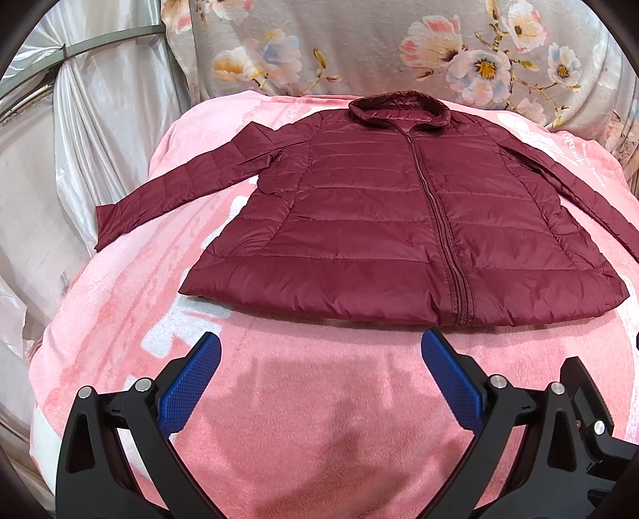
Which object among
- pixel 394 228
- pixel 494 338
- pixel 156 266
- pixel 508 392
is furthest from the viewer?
pixel 156 266

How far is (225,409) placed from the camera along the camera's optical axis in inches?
6.33

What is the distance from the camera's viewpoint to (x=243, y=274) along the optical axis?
209 mm

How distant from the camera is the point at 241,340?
20.4 cm

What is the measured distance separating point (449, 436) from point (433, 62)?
0.77m

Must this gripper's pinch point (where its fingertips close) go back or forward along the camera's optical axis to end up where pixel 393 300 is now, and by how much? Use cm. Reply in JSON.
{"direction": "forward", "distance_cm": 4.1}

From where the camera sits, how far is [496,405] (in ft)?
0.17

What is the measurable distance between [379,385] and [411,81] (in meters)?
0.74

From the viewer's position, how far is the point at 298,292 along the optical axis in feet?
0.62

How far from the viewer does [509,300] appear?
153 mm

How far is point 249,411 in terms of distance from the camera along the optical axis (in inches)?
6.28

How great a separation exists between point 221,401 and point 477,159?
0.49m

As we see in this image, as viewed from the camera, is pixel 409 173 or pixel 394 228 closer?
pixel 394 228

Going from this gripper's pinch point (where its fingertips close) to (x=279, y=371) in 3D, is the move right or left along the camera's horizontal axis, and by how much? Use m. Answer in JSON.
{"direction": "left", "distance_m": 0.032}

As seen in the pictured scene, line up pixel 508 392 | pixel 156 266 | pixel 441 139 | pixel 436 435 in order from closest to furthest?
pixel 508 392
pixel 436 435
pixel 156 266
pixel 441 139

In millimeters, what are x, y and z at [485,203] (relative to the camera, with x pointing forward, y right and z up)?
(253, 210, 70)

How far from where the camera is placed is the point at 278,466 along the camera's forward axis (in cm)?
12.7

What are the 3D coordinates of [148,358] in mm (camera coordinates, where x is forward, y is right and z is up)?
(195, -177, -103)

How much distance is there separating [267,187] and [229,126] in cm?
30.2

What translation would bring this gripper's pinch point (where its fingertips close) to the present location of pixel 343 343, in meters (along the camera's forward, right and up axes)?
(0.061, 0.020, -0.034)

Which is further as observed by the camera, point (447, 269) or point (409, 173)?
point (409, 173)

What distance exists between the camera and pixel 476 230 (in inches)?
8.61

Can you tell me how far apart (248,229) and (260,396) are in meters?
0.18

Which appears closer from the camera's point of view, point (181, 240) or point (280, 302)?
point (280, 302)

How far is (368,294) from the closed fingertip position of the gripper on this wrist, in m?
0.06

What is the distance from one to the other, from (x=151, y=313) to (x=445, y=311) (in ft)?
0.98

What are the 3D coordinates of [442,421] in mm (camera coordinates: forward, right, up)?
(133, 89, -117)
